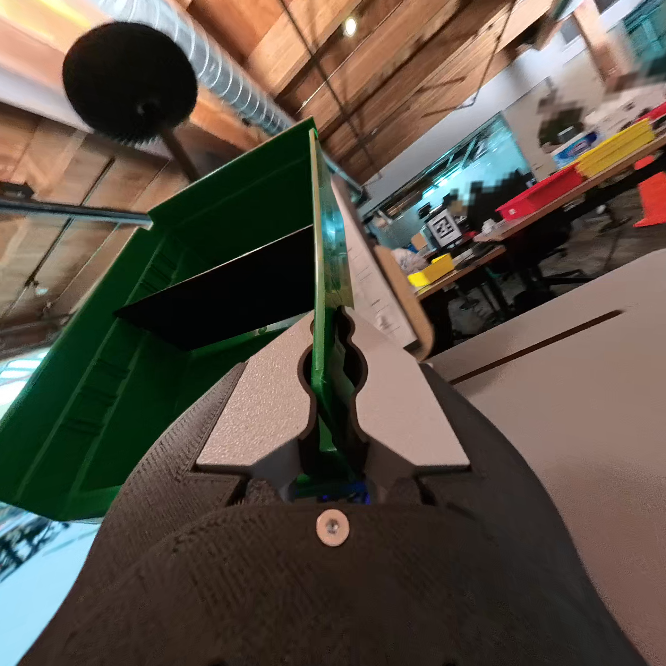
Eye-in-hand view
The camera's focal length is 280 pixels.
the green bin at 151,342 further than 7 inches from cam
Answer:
yes
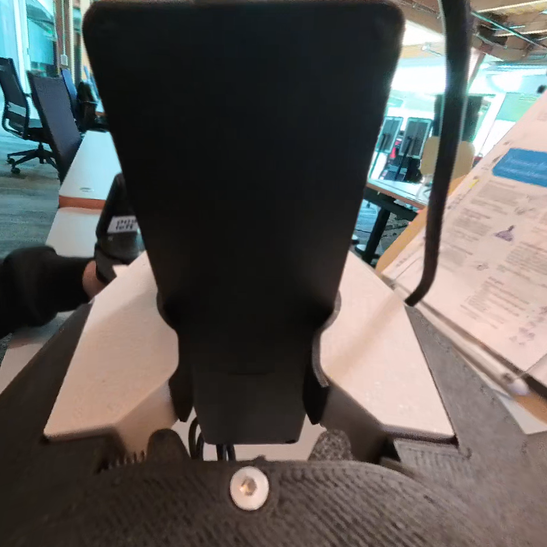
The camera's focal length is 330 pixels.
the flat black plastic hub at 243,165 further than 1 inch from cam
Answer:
yes
